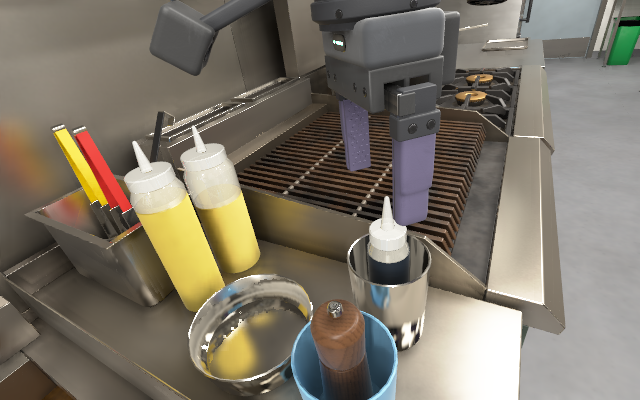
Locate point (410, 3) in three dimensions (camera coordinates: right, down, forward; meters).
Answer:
(0.038, -0.084, 0.136)

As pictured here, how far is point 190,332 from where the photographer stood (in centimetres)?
42.9

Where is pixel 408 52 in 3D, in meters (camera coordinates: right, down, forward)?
(0.040, -0.066, 0.143)

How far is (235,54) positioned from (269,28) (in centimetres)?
20.4

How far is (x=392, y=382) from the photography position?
27.8 centimetres

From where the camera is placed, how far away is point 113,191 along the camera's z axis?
0.565m

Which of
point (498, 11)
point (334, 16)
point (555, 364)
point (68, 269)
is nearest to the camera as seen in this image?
point (334, 16)

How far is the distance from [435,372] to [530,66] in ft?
5.294

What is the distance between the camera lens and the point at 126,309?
54.8 cm

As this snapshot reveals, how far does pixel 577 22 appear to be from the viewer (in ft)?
15.904

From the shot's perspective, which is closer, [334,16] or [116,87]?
[334,16]

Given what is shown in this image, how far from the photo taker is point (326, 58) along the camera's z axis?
0.196m

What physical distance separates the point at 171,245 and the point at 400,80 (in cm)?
39.8

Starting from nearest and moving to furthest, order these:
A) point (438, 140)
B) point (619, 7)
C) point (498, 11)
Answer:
point (438, 140), point (498, 11), point (619, 7)

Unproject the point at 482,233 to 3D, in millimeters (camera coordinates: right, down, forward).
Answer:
(300, 62, 591)

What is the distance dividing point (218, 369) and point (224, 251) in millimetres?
189

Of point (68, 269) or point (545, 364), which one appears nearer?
point (68, 269)

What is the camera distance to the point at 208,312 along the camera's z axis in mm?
472

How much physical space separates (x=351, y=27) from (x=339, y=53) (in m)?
0.025

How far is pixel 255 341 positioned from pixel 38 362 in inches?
12.93

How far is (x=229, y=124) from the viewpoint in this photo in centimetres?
81.0

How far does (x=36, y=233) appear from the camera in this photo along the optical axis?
63.0 centimetres

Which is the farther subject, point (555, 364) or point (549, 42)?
point (549, 42)
